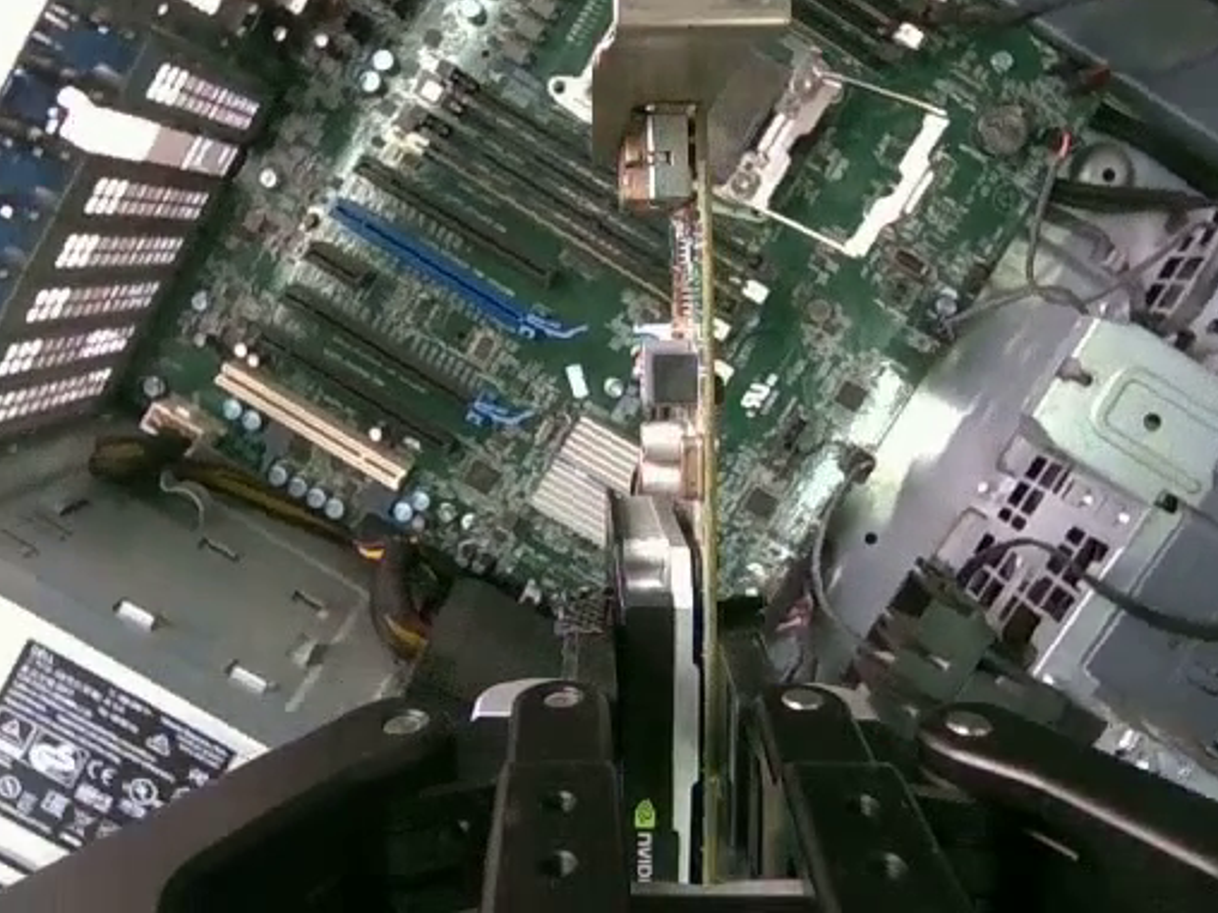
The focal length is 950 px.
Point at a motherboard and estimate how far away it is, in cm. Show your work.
Pixel: (415, 324)
Endpoints: (258, 13), (902, 401)
Apparent size = √((902 - 258)² + (401 - 13)²) = 752 px
True size ≈ 30.2 cm
Distance from the camera = focal length · true size / apparent size = 950 · 30.2 / 752 = 38.2 cm
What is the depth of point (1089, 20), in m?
0.350
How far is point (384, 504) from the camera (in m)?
0.396
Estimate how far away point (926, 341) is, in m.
0.392
